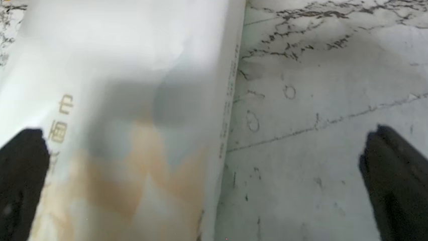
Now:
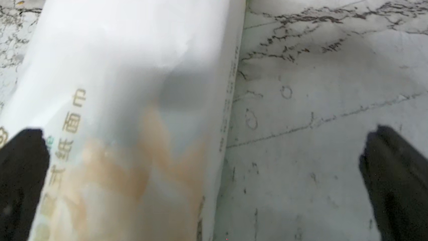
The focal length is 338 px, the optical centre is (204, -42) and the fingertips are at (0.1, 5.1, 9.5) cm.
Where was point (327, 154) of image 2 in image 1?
[334, 158]
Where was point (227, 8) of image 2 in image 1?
[226, 4]
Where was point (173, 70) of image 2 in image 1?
[168, 72]
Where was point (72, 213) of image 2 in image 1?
[58, 231]
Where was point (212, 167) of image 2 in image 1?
[211, 177]
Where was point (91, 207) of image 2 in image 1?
[78, 224]
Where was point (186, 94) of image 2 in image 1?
[182, 98]
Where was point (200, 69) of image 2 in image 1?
[197, 71]
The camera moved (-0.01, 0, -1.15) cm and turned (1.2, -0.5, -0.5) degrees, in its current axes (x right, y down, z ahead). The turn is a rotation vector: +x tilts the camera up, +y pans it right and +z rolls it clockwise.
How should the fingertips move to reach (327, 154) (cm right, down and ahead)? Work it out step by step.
Match in image 1: (334, 158)
Lens distortion: small
With the camera's turn undone = (334, 158) rotated by (-1.2, 0.5, 0.5) degrees = (337, 170)
Shift in y = 170 - 154 = 16 px
Pixels from centre = 170 - (-42) = 212 px
Depth = (focal length * move down - pixels from centre * move ahead) / shift = (338 * 0 - 212 * (-1.15)) / 16 = (0 - (-243.8)) / 16 = 243.8 / 16 = 15.2 cm
Right of the camera ≈ 5.6 cm
Down from the camera ≈ 8.2 cm
From the fingertips = (right, down, depth) - fingertips = (5.6, 8.2, 15.2) - (0.1, 5.1, 9.5) = (5.5, 3.1, 5.7) cm
If I closed now, would that point be between the fingertips? no
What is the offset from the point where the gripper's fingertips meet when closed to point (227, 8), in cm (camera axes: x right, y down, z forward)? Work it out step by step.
Match in image 1: (226, 4)
Lens distortion: small
With the camera's turn undone = (226, 4) rotated by (-1.2, 0.5, 0.5) degrees = (229, 11)
Shift in y = 11 - 8 = 3 px, too small to triangulate
Depth by eye ≈ 14.4 cm
Right of the camera = (x - centre x) * depth / focal length = (227 - 204) * 14.4 / 338 = 1.0 cm
Down from the camera = (y - centre y) * depth / focal length = (8 - (-42)) * 14.4 / 338 = 2.1 cm
From the fingertips = (right, down, depth) - fingertips = (1.0, 2.1, 14.4) - (0.1, 5.1, 9.5) = (0.9, -3.0, 4.9) cm
If I closed now, would that point be between the fingertips? no
